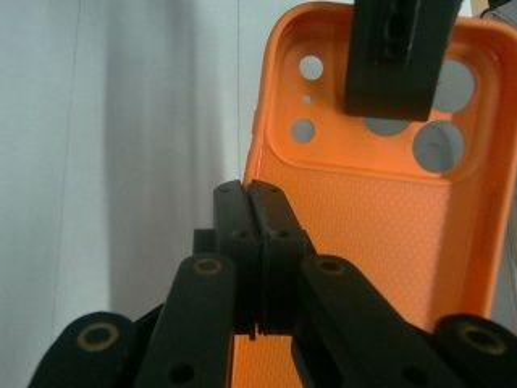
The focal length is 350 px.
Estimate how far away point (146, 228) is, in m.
0.171
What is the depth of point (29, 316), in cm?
14.2
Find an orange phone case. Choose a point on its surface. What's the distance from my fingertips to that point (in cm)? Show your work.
Where the fingertips would meet: pixel (240, 214), depth ≈ 11.2 cm
Orange phone case: pixel (399, 214), depth ≈ 9.8 cm
Ahead = object depth - fingertip depth = 9.8 - 11.2 = -1.4 cm
Right of the fingertips ≈ 4.4 cm
Down from the fingertips ≈ -0.1 cm
Distance = √(ahead² + right² + down²) = √((-1.4)² + 4.4² + (-0.1)²) = 4.6 cm
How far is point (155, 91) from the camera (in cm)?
18.5
